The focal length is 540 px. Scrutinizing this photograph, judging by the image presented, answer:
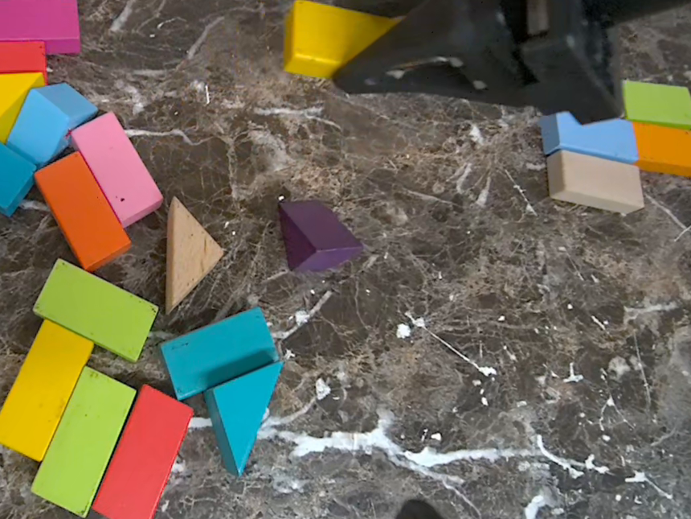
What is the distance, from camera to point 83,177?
0.28 meters

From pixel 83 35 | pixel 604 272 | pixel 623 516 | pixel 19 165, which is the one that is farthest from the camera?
pixel 604 272

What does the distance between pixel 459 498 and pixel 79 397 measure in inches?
8.64

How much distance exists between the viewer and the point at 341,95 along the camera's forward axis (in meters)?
0.38

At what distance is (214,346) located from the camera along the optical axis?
28.5 centimetres

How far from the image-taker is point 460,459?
0.35m

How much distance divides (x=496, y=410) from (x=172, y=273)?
211mm

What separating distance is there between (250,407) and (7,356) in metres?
0.13

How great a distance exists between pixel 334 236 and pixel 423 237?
0.08 meters

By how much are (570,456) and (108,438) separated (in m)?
0.27

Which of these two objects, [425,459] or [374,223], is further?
[374,223]

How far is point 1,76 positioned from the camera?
0.830 ft

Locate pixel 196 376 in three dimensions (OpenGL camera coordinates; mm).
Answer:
(-79, -58, -277)

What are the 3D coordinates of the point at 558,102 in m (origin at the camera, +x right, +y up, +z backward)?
(0.070, 0.053, -0.218)

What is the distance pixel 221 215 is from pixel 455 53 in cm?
16.6

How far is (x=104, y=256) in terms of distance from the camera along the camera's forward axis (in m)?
0.27

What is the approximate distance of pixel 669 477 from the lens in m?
0.41

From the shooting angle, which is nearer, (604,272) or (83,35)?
(83,35)

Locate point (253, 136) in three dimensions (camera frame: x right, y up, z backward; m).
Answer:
(-0.060, 0.075, -0.344)

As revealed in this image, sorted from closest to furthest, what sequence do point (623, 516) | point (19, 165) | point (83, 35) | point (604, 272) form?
point (19, 165), point (83, 35), point (623, 516), point (604, 272)

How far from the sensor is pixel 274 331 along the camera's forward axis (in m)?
0.32

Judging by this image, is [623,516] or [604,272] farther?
[604,272]

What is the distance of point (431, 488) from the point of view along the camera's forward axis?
33.7 cm
